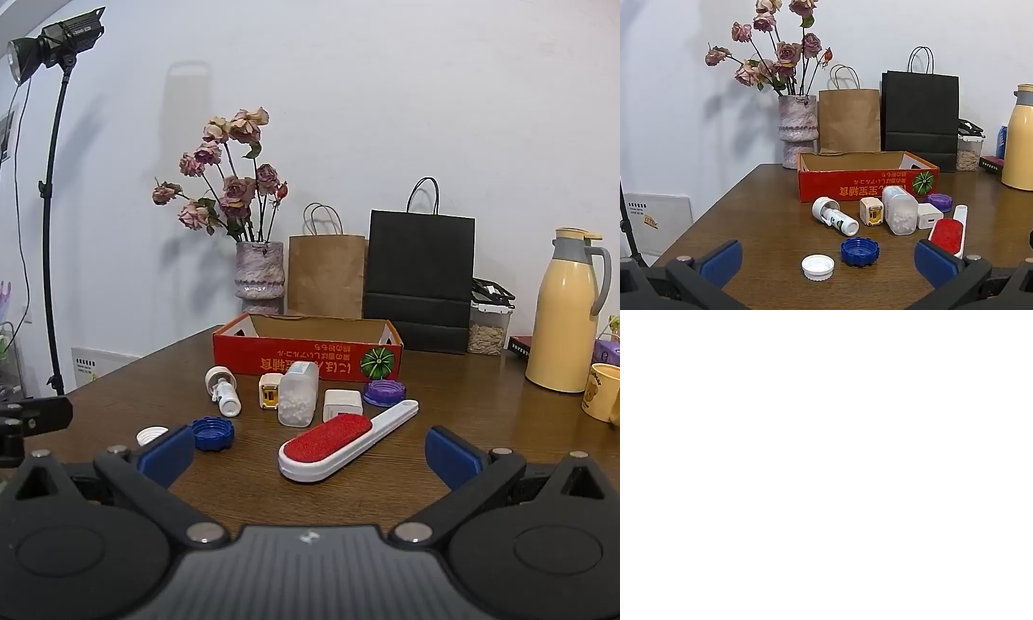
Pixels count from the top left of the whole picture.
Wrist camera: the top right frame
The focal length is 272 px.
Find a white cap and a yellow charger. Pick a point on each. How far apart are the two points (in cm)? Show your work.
White cap: at (818, 267), depth ≈ 32.6 cm
Yellow charger: at (871, 211), depth ≈ 47.0 cm
Offset in the image plane ≈ 10.2 cm
Depth offset = 47.0 − 32.6 = 14.4 cm
Distance = √(offset in the image plane² + depth offset²) = √(10.2² + 14.4²) = 17.6 cm
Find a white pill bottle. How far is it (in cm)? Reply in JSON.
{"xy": [835, 218], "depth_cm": 45.6}
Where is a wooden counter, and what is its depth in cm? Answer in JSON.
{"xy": [765, 230], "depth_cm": 46.0}
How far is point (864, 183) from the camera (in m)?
0.592
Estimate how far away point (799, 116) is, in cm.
82.7
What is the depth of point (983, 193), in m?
0.637
